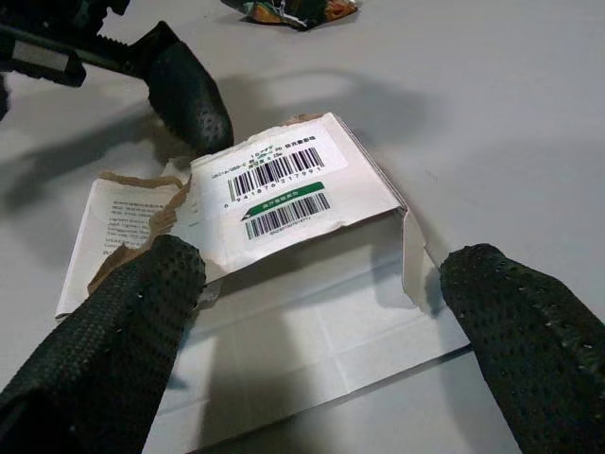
Q: Which is closest to the camera between pixel (x=233, y=278) and pixel (x=413, y=283)?
A: Pixel (x=413, y=283).
Q: Depth to pixel (x=472, y=435), please.
A: About 8.4 centimetres.
Q: Depth estimate for pixel (x=163, y=264), please.
A: About 8.4 centimetres.
Q: Give me the range from the camera to pixel (x=105, y=334).
A: About 6.2 centimetres.
Q: Camera distance of pixel (x=354, y=416)?
A: About 9.1 centimetres.
Q: So how far away from us is pixel (x=483, y=280) in this picture?
A: About 8.3 centimetres.
